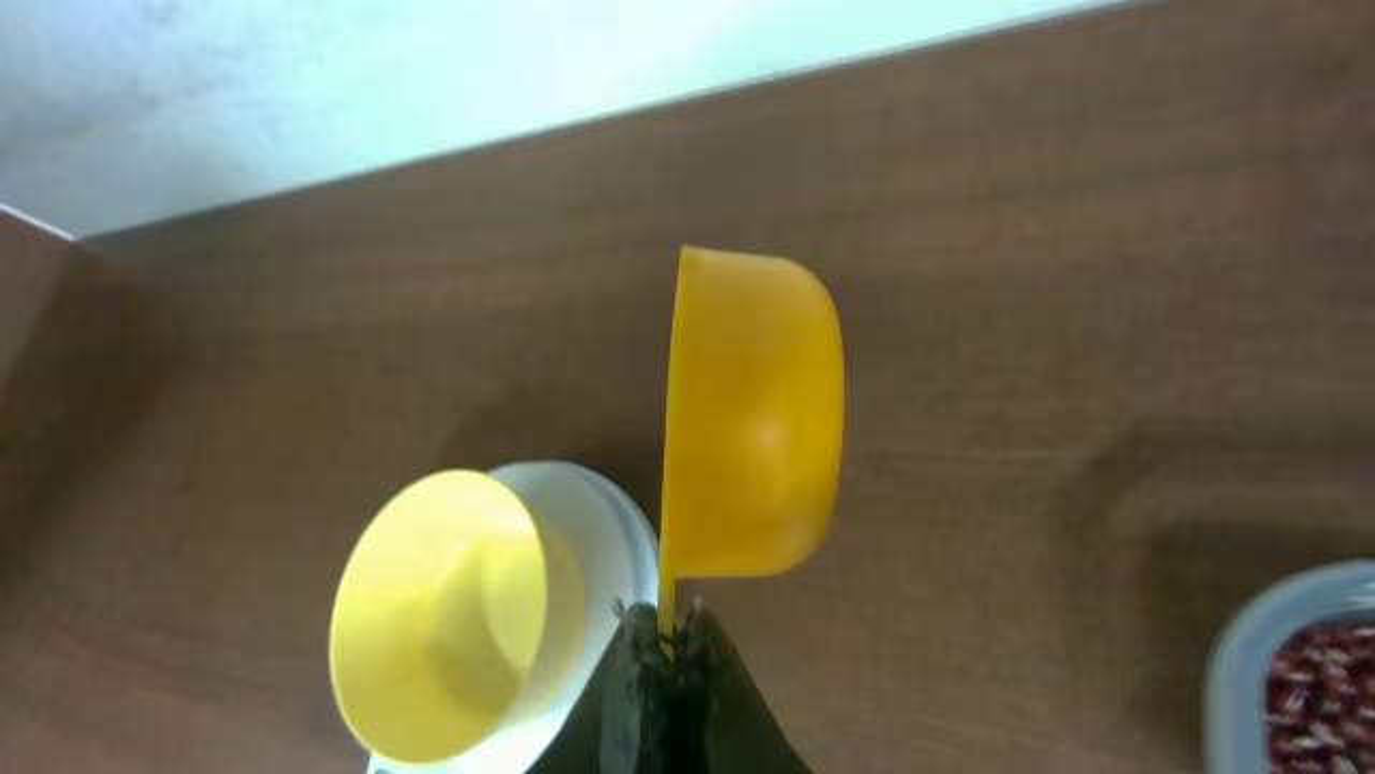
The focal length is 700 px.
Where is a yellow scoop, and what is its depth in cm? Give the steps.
Pixel: (757, 364)
Edge pixels: (746, 575), (763, 257)
Apparent span = √((763 − 746)² + (575 − 257)²) = 318 px
Actual span ≈ 4.9 cm
Depth = focal length × actual span ÷ apparent span = 700 × 4.9 ÷ 318 = 10.8 cm
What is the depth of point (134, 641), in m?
0.509
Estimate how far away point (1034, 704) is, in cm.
26.1
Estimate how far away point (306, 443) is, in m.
0.509
